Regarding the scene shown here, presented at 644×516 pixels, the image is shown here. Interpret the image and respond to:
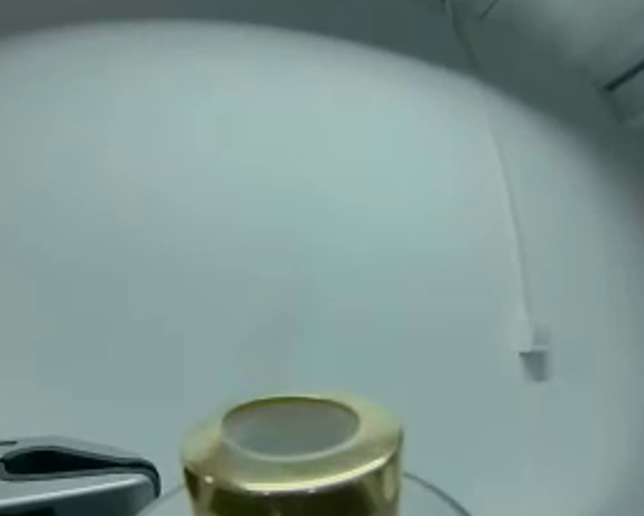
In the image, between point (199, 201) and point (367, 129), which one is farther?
point (367, 129)

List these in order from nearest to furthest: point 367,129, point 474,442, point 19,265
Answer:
1. point 19,265
2. point 474,442
3. point 367,129

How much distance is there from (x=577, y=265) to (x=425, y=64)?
2.353 feet

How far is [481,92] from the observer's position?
1063 millimetres

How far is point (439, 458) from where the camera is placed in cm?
64.4

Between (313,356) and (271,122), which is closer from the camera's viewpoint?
(313,356)

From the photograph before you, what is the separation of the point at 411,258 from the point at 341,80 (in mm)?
480

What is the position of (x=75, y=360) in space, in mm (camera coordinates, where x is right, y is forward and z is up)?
(-430, 516, -153)

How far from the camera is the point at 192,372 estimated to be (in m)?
0.567

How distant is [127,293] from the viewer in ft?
1.919

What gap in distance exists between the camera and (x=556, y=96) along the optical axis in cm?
122.1

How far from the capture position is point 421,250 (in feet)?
2.602

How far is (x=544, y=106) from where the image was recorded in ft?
3.826

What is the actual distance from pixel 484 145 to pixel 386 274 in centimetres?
52.3

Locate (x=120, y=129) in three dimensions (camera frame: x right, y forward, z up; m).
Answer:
(-0.406, 0.697, 0.289)

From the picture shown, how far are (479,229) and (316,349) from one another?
1.695 ft

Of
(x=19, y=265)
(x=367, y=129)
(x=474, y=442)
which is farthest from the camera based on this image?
(x=367, y=129)

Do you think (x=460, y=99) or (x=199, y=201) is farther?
(x=460, y=99)

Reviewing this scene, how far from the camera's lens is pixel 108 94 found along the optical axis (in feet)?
2.367

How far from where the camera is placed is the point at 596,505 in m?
0.738

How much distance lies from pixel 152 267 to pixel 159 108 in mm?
365

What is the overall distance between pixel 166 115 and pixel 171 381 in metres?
0.555

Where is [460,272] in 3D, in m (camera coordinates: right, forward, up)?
(0.319, 0.808, -0.021)
